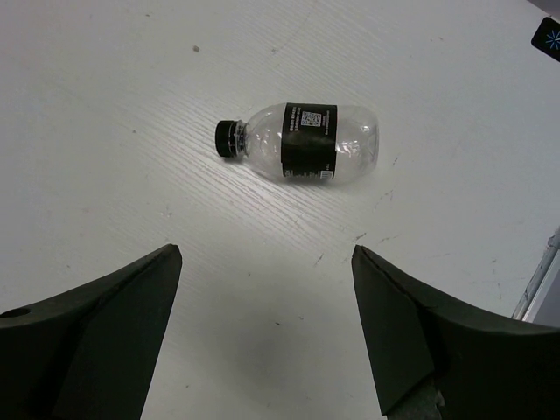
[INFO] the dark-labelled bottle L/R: right
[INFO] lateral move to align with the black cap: left by 4.1 centimetres
